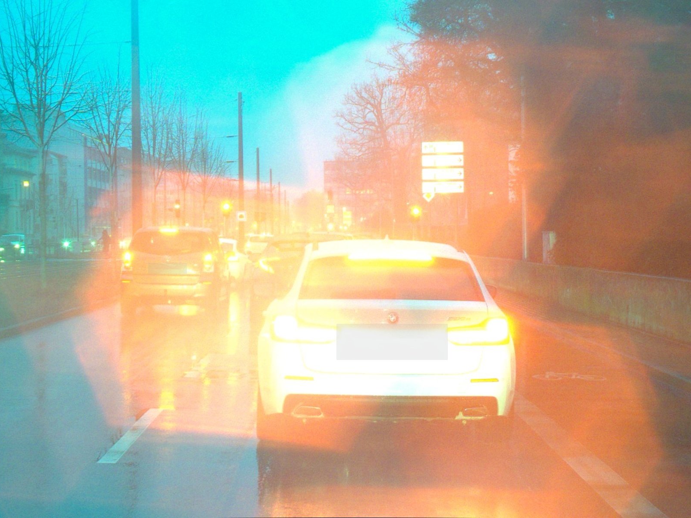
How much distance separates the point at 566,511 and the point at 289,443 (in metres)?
1.83

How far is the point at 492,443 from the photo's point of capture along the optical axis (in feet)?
31.8

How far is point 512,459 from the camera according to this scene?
31.8 feet

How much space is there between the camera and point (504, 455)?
969cm

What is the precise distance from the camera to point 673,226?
25.8 meters

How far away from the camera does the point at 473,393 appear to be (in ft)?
31.9

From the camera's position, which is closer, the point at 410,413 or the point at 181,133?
the point at 410,413

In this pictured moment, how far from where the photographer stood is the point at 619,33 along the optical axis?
3371cm

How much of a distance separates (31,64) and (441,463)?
75.9 feet

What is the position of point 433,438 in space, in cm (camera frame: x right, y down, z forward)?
(58, 118, 981)

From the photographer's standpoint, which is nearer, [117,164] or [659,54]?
[659,54]

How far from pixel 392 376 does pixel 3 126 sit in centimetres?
2290

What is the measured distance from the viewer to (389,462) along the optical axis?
9.66 m

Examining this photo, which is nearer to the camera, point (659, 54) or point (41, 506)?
point (41, 506)

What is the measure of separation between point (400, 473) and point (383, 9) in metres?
54.1

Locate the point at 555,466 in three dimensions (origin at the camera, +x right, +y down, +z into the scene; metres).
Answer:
(1.38, 1.36, 9.72)

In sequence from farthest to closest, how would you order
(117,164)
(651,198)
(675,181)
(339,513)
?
(117,164)
(651,198)
(675,181)
(339,513)

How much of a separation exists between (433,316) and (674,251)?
654 inches

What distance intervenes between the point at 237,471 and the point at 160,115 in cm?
4243

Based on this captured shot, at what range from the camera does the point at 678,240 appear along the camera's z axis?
25.3m

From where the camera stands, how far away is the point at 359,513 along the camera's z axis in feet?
31.7

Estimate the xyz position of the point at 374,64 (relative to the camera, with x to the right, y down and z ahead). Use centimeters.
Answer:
(124, -819, 6282)

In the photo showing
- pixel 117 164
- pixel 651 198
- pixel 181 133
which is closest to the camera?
pixel 651 198
